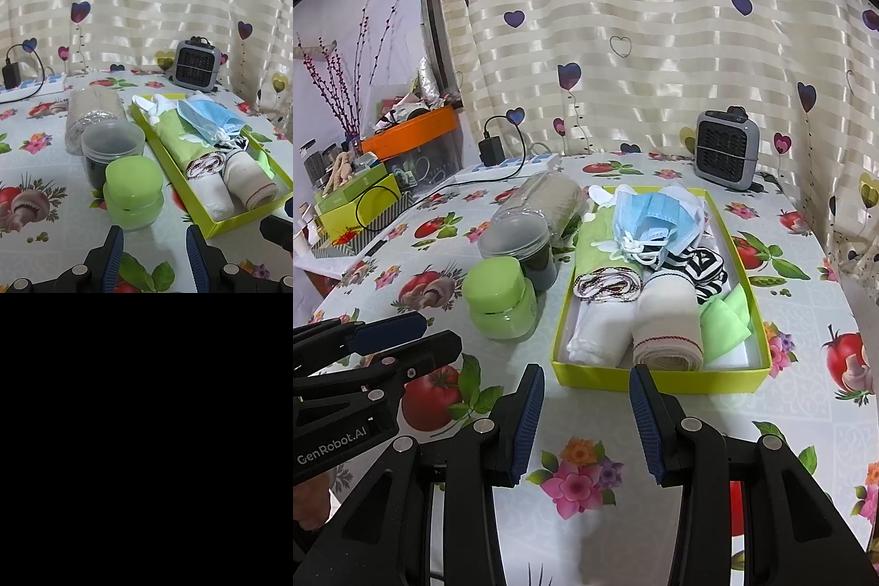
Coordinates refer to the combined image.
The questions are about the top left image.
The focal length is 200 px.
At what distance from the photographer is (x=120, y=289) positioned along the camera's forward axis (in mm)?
142

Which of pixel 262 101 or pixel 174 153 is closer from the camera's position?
pixel 174 153

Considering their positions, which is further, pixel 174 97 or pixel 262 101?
pixel 262 101

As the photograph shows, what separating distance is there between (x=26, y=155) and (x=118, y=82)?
1.133 ft

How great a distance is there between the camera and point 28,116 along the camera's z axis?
37.0 centimetres

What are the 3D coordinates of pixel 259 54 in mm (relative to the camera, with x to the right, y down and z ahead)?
(348, -309, 523)

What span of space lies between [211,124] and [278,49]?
22.94 inches

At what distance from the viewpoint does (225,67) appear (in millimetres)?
656

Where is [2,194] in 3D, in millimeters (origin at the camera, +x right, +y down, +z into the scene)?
(-190, 54, 212)

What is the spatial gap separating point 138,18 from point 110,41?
0.11 m

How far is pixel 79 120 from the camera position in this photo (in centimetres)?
24.6

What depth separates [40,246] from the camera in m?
0.17

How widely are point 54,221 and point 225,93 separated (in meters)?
0.55

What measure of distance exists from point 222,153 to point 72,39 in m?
0.53

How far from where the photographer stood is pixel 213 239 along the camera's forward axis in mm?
189

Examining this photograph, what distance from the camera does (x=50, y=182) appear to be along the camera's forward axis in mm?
236

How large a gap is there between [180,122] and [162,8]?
17.99 inches

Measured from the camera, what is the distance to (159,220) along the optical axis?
0.672ft

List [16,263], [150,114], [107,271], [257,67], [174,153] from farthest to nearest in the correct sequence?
1. [257,67]
2. [150,114]
3. [174,153]
4. [16,263]
5. [107,271]

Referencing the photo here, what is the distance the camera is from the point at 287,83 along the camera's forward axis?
61.7 centimetres

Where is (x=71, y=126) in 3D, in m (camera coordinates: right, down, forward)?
(-0.095, -0.027, 0.247)

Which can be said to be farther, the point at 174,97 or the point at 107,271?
the point at 174,97

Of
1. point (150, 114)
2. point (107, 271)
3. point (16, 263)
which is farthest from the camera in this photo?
point (150, 114)
